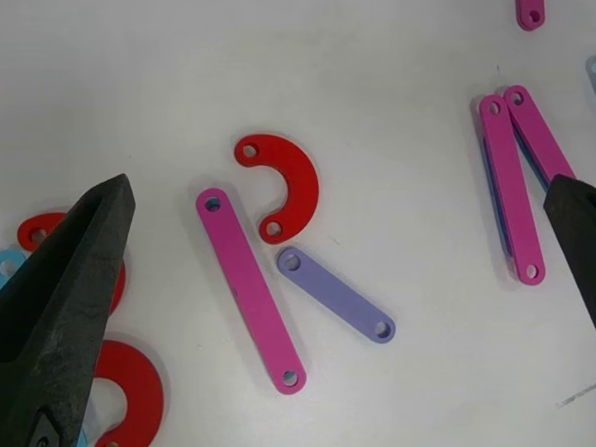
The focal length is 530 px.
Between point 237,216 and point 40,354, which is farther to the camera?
point 237,216

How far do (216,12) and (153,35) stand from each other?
4.3 centimetres

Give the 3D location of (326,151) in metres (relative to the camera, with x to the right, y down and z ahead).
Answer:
(0.019, -0.046, 0.343)

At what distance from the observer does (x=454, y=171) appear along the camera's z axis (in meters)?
0.359

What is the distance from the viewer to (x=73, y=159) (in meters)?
0.314

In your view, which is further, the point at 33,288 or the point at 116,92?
the point at 116,92

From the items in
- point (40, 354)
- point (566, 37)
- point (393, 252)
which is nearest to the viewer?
point (40, 354)

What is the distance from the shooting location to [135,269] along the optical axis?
31.4 cm

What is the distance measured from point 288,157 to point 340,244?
0.064 meters

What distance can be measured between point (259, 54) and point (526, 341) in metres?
0.260

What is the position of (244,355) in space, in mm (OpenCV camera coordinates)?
(-32, 79, 322)

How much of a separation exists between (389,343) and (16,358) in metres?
0.287

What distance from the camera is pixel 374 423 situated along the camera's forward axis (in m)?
0.334

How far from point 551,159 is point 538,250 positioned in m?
0.066

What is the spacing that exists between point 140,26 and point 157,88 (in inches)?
1.60

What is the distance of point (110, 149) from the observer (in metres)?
0.318

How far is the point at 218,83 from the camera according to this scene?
33.4 centimetres

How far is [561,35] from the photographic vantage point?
1.261ft

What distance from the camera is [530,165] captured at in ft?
1.210

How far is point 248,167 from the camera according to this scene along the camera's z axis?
1.091ft

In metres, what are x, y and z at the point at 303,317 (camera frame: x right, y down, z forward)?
(0.004, 0.058, 0.331)

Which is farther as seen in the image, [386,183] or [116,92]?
[386,183]

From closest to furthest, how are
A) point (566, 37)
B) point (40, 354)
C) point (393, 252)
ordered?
point (40, 354) → point (393, 252) → point (566, 37)
